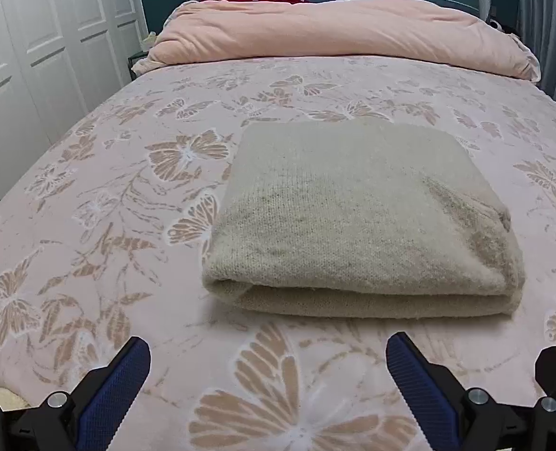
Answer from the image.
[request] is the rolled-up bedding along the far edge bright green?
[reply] no, it's peach
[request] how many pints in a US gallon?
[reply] 8 pints
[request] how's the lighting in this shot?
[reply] It's bright and fairly even, with only soft shadows.
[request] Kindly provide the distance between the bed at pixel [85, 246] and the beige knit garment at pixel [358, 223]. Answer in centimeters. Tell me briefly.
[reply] Straight line: 28.0 centimetres.
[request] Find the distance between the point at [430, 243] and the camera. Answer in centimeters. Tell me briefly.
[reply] It's roughly 18.3 centimetres from the lens.
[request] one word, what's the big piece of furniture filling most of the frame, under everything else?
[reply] bed
